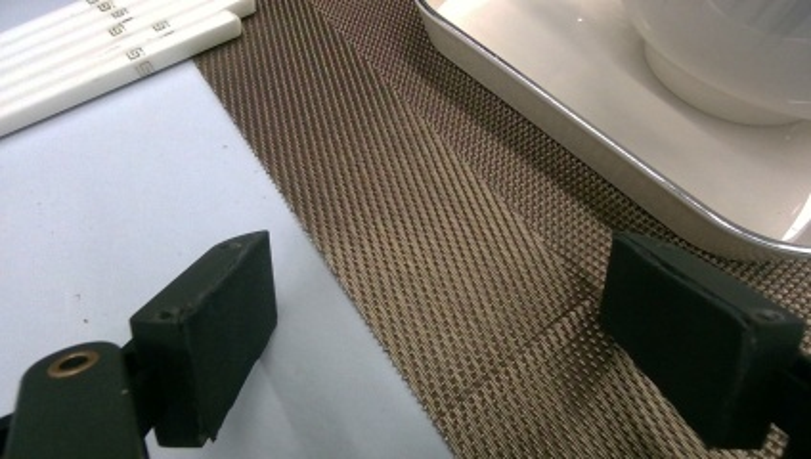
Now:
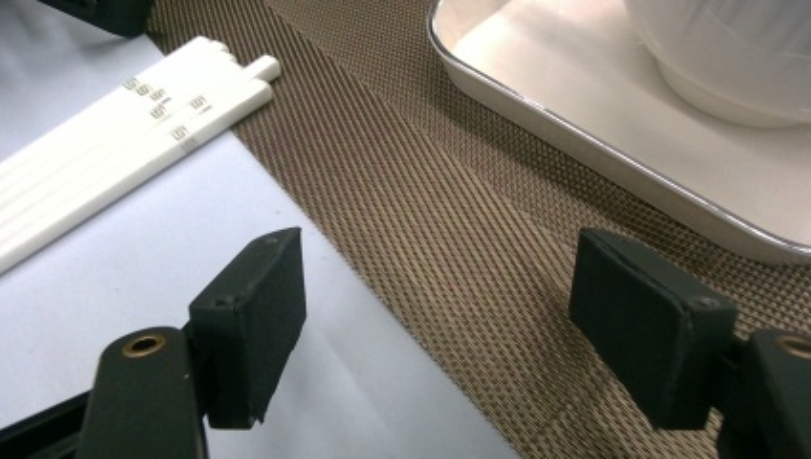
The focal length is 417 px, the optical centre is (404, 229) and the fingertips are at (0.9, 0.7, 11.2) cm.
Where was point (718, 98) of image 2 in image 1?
[699, 85]
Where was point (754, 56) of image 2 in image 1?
[748, 38]
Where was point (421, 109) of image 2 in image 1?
[394, 64]
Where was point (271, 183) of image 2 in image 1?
[225, 118]
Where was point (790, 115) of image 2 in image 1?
[776, 107]
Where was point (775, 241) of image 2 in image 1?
[752, 238]
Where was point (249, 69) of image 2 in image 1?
[221, 1]
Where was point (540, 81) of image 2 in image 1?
[524, 51]
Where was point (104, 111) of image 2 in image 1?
[60, 22]
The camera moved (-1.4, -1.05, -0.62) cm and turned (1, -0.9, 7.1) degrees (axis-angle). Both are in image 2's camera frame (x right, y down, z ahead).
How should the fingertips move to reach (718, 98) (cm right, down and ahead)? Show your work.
Match in image 1: (699, 85)
Lens distortion: small
Without the rotation = (699, 85) rotated by (-1, 0.9, -7.1) degrees = (687, 56)
Shift in y = 56 - 98 = -42 px
Pixels from centre = 56 - 229 = -173 px
Depth = (focal length * move down - pixels from centre * move ahead) / shift = (417 * (-1.05) - (-173) * (-0.62)) / (-42) = (-437.85 - 107.26) / (-42) = -545.11 / (-42) = 13.0 cm
Right of the camera = (x - centre x) * depth / focal length = (718 - 404) * 13.0 / 417 = 9.8 cm
Down from the camera = (y - centre y) * depth / focal length = (98 - 229) * 13.0 / 417 = -4.1 cm
From the fingertips = (right, down, depth) - fingertips = (9.8, -4.1, 13.0) - (0.9, 0.7, 11.2) = (8.9, -4.8, 1.8) cm
Between the fingers? no
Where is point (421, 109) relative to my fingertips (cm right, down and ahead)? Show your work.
Match in image 1: (394, 64)
Lens distortion: small
Without the rotation = (394, 64) rotated by (-1, 0.9, -7.1) degrees = (381, 75)
Shift in x = 381 - 421 = -40 px
Pixels from centre = 381 - 404 = -23 px
Depth = (focal length * move right - pixels from centre * move ahead) / shift = (417 * (-1.4) - (-23) * (-0.62)) / (-40) = (-583.8 - 14.26) / (-40) = -598.06 / (-40) = 15.0 cm
Right of the camera = (x - centre x) * depth / focal length = (421 - 404) * 15.0 / 417 = 0.6 cm
Down from the camera = (y - centre y) * depth / focal length = (109 - 229) * 15.0 / 417 = -4.3 cm
From the fingertips = (right, down, depth) - fingertips = (0.6, -4.3, 15.0) - (0.9, 0.7, 11.2) = (-0.3, -5.0, 3.8) cm
Between the fingers? no
